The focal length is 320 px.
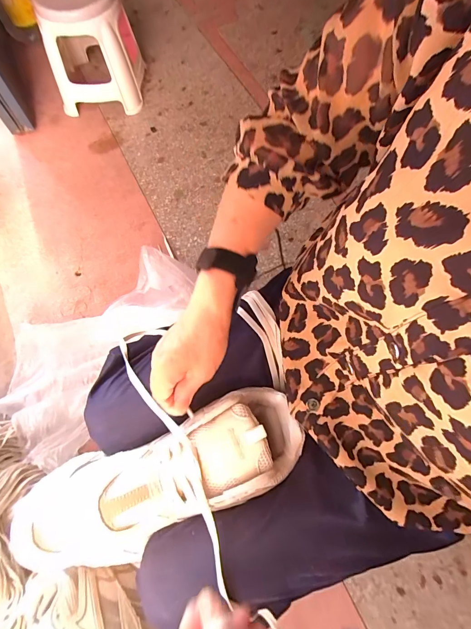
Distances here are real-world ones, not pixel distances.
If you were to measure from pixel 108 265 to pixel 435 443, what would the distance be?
3.057 ft

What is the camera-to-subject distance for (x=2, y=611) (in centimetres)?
47.6

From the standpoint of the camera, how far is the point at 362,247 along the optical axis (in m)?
0.211

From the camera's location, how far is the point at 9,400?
776 millimetres

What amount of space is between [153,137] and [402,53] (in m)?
1.178

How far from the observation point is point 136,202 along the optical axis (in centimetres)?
103.7

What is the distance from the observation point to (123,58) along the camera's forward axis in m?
1.115

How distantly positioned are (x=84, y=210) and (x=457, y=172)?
1108mm

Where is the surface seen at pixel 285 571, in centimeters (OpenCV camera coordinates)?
(4.4, 23.6, 31.9)

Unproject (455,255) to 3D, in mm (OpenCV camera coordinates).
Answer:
(107, -30, 164)

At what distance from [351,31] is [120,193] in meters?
1.007

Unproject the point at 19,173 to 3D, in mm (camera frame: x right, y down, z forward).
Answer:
(-767, -499, 1070)

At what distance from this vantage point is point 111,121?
117.5 centimetres

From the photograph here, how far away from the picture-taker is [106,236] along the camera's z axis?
3.253 ft

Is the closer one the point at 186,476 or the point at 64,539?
the point at 186,476

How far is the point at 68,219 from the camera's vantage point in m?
1.027

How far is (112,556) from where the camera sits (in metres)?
0.390

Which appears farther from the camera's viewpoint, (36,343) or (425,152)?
(36,343)

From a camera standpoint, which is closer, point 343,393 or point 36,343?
point 343,393

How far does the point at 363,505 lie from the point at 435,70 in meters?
0.354

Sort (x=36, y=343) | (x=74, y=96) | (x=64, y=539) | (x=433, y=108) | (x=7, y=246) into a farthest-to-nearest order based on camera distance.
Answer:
(x=74, y=96)
(x=7, y=246)
(x=36, y=343)
(x=64, y=539)
(x=433, y=108)

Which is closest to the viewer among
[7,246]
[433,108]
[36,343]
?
[433,108]

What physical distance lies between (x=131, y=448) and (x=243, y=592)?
0.170 metres
